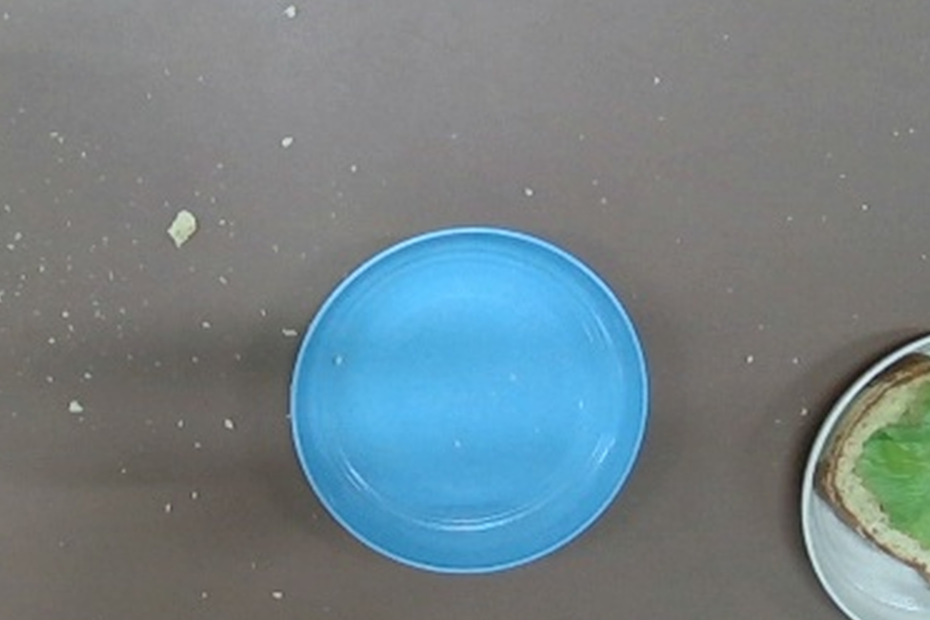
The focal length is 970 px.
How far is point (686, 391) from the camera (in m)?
0.562
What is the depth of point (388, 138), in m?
0.535
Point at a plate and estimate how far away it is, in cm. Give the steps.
Position in the image: (468, 403)
Endpoints: (291, 400), (646, 400)
Apparent span = 646 - 291 = 355 px
True span ~ 19.9 cm
Distance = focal length * true span / apparent span = 970 * 19.9 / 355 = 54.4 cm
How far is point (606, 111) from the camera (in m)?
0.534
